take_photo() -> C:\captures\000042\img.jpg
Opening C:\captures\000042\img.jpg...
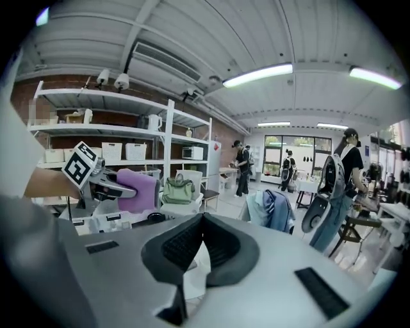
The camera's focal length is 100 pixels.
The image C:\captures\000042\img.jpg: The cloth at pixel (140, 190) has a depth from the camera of 23 centimetres.
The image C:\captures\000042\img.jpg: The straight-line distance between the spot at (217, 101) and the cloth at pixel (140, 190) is 333 centimetres.
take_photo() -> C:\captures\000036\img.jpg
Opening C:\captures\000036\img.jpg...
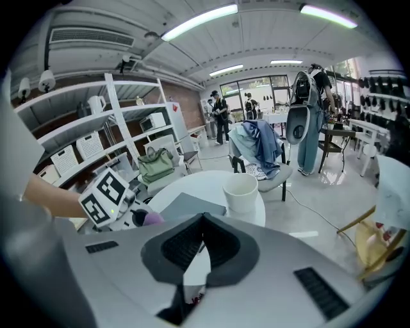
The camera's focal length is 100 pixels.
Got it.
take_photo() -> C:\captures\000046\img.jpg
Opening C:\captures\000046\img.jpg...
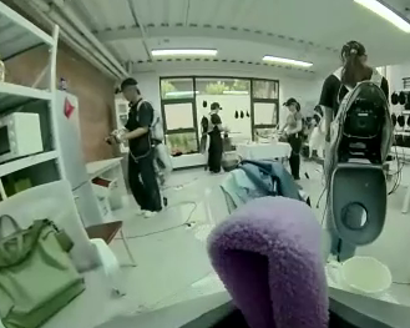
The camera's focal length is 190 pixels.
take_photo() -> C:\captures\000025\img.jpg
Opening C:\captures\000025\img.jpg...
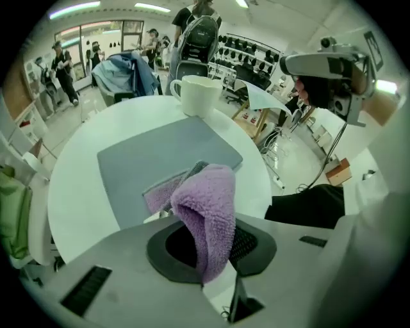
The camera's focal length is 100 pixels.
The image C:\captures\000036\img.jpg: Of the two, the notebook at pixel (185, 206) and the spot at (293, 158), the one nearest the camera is the notebook at pixel (185, 206).
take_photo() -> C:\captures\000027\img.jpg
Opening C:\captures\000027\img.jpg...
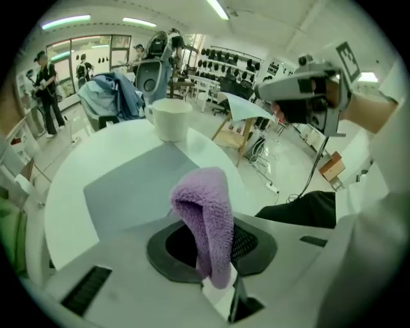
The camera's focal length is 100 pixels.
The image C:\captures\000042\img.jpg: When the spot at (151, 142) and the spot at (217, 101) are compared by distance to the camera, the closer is the spot at (151, 142).
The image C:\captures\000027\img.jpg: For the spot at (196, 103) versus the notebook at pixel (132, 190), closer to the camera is the notebook at pixel (132, 190).
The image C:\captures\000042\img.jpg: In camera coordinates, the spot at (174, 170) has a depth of 215 centimetres.
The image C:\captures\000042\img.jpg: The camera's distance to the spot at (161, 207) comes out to 118 centimetres.
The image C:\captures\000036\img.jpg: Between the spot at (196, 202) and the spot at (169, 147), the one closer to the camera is the spot at (196, 202).
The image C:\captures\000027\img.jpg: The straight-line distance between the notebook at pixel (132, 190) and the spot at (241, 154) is 115 centimetres.
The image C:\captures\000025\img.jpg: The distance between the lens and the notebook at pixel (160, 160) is 14 centimetres.
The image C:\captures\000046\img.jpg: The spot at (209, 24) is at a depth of 309 centimetres.
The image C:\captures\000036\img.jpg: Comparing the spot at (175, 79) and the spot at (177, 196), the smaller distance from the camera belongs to the spot at (177, 196).
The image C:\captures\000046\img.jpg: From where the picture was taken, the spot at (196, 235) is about 190 centimetres away.
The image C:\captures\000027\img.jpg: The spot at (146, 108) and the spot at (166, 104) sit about 6 centimetres from each other.
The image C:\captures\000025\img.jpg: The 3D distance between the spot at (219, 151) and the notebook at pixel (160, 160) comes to 10 centimetres.
